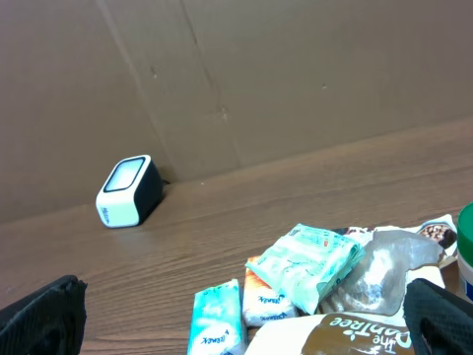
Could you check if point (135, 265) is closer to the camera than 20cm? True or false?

false

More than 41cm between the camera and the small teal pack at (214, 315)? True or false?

false

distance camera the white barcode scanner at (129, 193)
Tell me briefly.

The white barcode scanner at (129, 193) appears at a camera distance of 56.6cm.

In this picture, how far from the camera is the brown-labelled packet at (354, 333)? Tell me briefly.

Seen from the camera, the brown-labelled packet at (354, 333) lies at a depth of 19.3cm.

